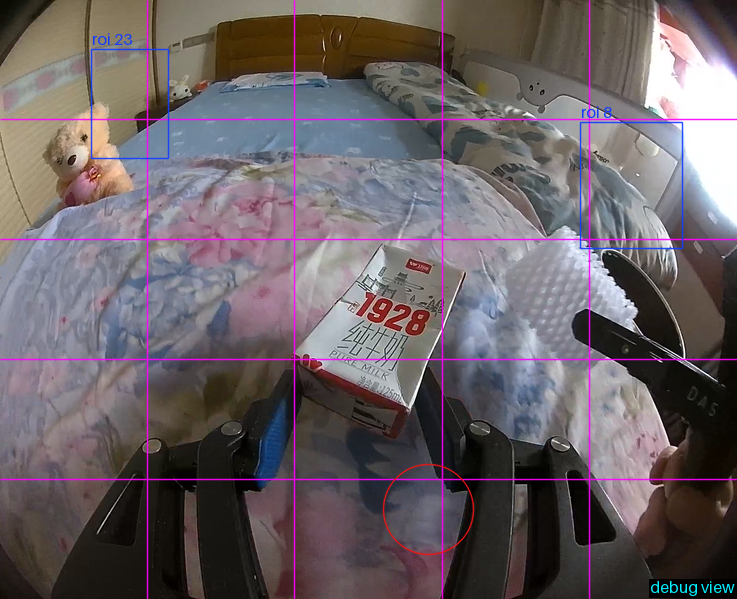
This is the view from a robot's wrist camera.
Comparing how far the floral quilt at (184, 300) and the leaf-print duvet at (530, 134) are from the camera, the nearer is the floral quilt.
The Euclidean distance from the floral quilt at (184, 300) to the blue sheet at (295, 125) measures 76.0 cm.
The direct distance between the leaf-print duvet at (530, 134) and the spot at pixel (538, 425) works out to 84.4 cm.
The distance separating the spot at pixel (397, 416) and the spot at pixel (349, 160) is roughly 35.1 cm.
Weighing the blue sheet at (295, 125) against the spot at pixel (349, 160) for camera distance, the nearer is the spot at pixel (349, 160).
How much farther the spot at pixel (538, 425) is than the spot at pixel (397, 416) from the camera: 4.8 cm.
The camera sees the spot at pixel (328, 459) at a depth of 12.7 cm.
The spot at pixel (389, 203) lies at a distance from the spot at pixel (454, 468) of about 26.9 cm.
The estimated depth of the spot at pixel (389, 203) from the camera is 28.7 cm.
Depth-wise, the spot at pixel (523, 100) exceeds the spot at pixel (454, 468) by 95.3 cm.
